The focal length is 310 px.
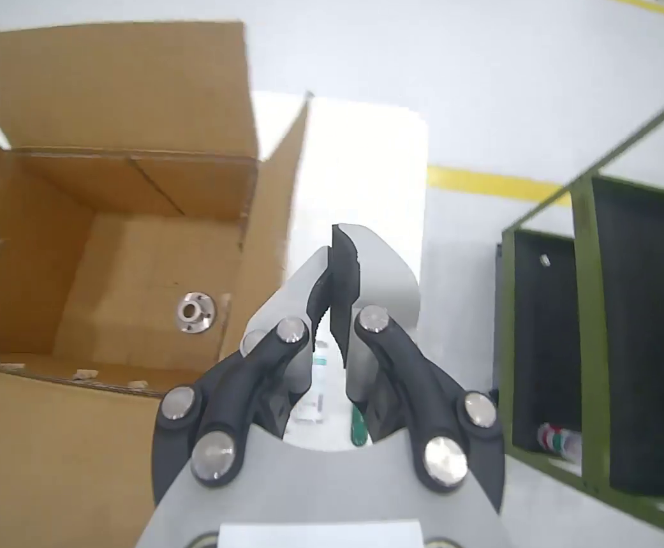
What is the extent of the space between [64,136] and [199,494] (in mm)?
410

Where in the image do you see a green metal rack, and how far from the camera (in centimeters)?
(642,339), 59.4 centimeters

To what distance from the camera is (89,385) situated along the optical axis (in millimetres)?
257

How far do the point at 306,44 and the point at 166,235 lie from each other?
4.292 ft

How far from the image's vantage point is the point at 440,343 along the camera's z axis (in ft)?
3.295

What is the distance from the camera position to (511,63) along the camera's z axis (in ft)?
4.215

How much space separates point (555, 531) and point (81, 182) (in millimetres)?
1432

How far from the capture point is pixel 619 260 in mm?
619

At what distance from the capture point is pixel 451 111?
47.65 inches

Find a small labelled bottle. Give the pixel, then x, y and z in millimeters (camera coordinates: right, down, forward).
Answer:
[319,379], at (-19, 140, 420)

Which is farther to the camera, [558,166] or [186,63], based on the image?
[558,166]

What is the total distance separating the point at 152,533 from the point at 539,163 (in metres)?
1.479

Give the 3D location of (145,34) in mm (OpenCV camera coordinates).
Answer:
(-153, -195, 226)

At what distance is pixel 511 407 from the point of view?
84.6 centimetres

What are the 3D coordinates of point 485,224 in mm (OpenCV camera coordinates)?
(557, -181, 1092)

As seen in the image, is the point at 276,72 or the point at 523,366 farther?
the point at 276,72

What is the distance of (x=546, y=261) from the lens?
3.146ft

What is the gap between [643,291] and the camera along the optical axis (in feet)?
2.004

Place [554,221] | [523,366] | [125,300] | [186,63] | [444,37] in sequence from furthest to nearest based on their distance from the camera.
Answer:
[444,37] > [554,221] > [523,366] > [125,300] > [186,63]
